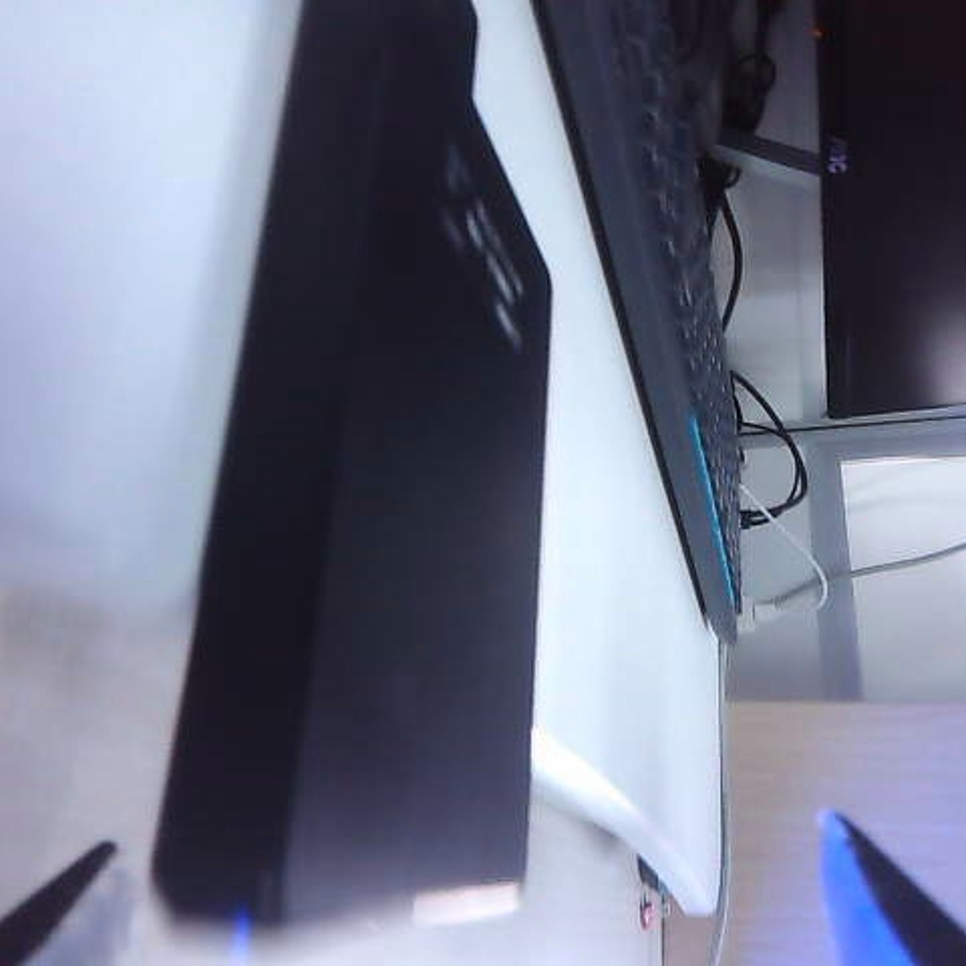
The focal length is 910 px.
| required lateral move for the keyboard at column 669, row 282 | Right |
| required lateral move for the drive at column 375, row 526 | Left |
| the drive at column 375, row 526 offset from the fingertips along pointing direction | 1.0 in |
